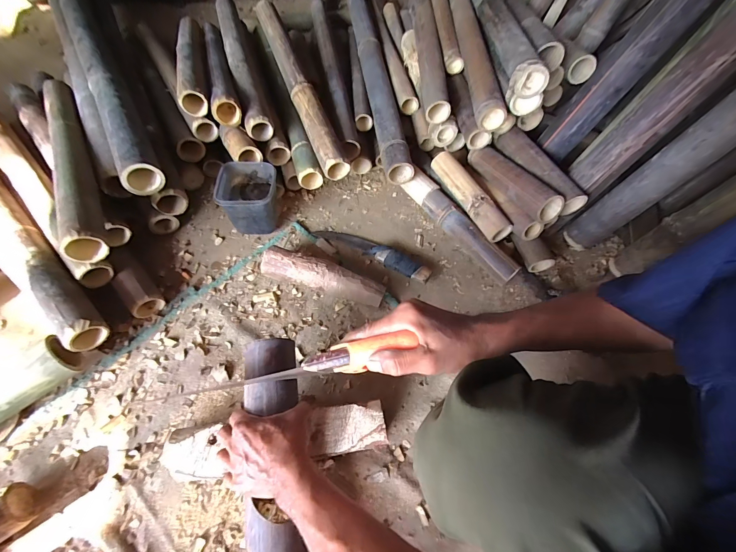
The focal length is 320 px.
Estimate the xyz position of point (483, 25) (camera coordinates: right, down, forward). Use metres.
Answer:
(0.252, -0.545, 0.699)

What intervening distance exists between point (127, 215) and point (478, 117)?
762 mm

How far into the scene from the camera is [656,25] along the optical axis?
520mm

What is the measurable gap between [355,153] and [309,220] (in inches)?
7.64

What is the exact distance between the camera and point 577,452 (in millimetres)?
178

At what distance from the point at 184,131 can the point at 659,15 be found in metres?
0.910

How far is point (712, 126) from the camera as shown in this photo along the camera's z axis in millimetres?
495

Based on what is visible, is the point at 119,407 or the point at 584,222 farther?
the point at 584,222

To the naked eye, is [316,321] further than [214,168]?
No

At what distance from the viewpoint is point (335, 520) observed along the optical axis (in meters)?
0.299

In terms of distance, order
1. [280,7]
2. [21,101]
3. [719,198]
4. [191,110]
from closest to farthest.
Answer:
[719,198]
[191,110]
[21,101]
[280,7]

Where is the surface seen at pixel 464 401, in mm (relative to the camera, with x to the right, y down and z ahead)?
(62, 81, 207)

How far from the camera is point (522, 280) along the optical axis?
0.687m

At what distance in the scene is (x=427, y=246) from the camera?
0.736 metres

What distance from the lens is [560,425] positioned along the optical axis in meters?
0.187

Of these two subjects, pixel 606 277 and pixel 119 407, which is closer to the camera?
pixel 119 407

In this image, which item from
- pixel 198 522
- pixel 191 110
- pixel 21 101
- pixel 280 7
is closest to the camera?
pixel 198 522

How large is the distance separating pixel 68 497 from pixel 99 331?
247mm

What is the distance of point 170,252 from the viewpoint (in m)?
0.728

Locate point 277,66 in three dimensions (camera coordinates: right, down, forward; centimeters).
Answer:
(-24.0, -55.6, 85.3)

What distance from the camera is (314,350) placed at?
0.615 metres

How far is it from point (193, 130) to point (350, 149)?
34.6cm

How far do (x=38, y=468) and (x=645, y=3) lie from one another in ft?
5.096
